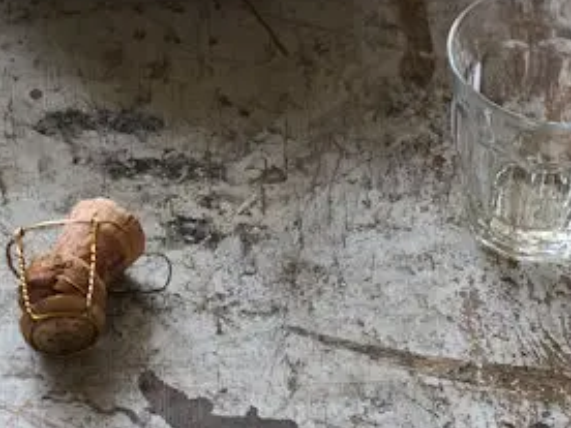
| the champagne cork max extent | 5.4 cm |
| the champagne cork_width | 3.5 cm |
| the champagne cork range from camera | 83.6 cm |
